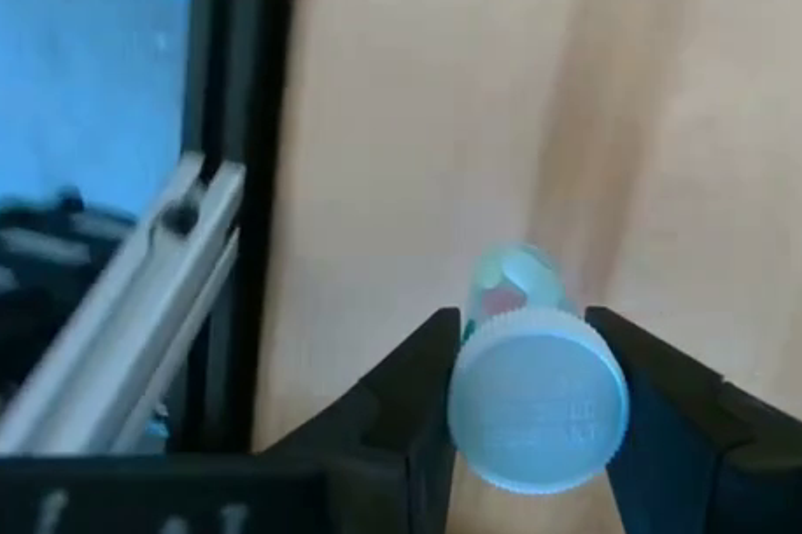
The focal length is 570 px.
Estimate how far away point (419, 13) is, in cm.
14.6
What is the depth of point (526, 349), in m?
0.079
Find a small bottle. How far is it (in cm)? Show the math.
Pixel: (538, 403)
Edges: (460, 355), (626, 391)
Size in the image = sqrt((626 - 460)^2 + (391 - 355)^2) = 170 px
Real size: about 2.4 cm
Distance = focal length * real size / size in the image = 570 * 2.4 / 170 = 8.0 cm
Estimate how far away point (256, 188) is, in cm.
16.6
